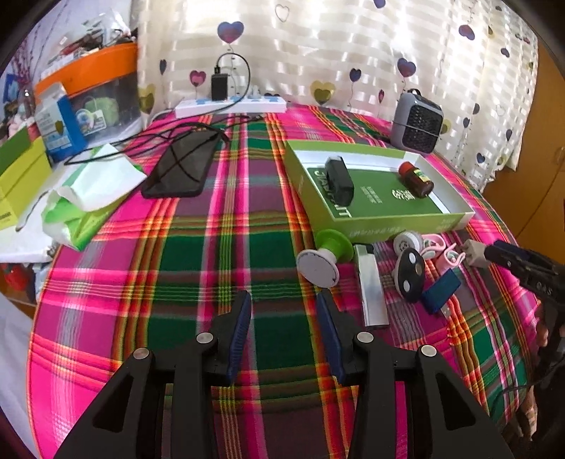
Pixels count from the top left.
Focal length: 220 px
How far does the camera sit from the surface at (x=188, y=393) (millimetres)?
It's 48 mm away.

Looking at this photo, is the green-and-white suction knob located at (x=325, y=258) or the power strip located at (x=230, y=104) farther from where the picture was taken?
The power strip is deeper.

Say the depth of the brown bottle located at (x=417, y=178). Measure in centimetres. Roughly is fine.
Estimated at 25 cm.

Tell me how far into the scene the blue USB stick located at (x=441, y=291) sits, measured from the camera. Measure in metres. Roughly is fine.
0.15 m from the camera.

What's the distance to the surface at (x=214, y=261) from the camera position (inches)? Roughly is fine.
Maybe 7 in.

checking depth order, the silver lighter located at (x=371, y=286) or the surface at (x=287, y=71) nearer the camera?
The silver lighter located at (x=371, y=286).

